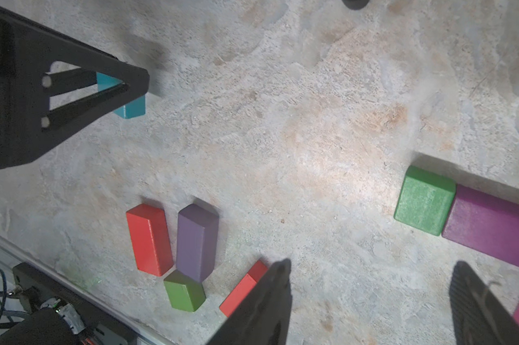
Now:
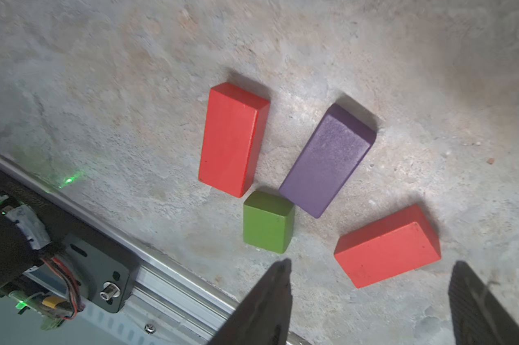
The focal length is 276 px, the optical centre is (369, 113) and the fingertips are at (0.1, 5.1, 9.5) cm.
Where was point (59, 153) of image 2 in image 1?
[82, 265]
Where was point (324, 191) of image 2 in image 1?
[196, 263]
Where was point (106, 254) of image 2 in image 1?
[114, 332]
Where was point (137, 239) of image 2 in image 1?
[131, 317]
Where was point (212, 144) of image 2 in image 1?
[136, 245]
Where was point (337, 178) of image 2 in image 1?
[198, 252]
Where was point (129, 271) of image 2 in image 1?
[128, 342]
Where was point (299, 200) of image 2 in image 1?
[187, 272]
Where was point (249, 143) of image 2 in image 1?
[153, 240]
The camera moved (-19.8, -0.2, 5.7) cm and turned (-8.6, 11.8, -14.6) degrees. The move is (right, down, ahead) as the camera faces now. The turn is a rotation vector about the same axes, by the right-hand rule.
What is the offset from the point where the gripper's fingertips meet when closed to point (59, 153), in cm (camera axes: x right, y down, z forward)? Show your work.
Same point in image 1: (82, 265)
Lens distortion: small
Corrected for the turn = (82, 265) rotated by (8.6, -11.8, 14.6) degrees = (-81, 151)
Parallax in x = -81 - 59 = -140 px
Pixels from centre = -81 - 369 = -450 px
Depth = (focal length · move right - pixels from centre · move ahead) / parallax = (276 · (-19.8) - (-450) · 5.7) / (-140) = (-5464.8 - (-2565)) / (-140) = -2899.8 / (-140) = 20.7 cm
Right of the camera ≈ -23.3 cm
Down from the camera ≈ 2.8 cm
Offset = (right, down, depth) - fingertips = (-23.3, 2.8, 20.7) - (0.1, 5.1, 9.5) = (-23.4, -2.3, 11.2) cm
Between the fingers? no
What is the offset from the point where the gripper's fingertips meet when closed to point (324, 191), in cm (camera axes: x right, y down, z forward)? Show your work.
Same point in image 1: (196, 263)
Lens distortion: small
Corrected for the turn = (196, 263) rotated by (8.6, -11.8, 14.6) degrees = (85, 175)
Parallax in x = 85 - 324 = -239 px
Pixels from centre = 85 - 369 = -284 px
Depth = (focal length · move right - pixels from centre · move ahead) / parallax = (276 · (-19.8) - (-284) · 5.7) / (-239) = (-5464.8 - (-1618.8)) / (-239) = -3846 / (-239) = 16.1 cm
Right of the camera ≈ -2.6 cm
Down from the camera ≈ 4.3 cm
Offset = (right, down, depth) - fingertips = (-2.6, 4.3, 16.1) - (0.1, 5.1, 9.5) = (-2.7, -0.8, 6.6) cm
Between the fingers? no
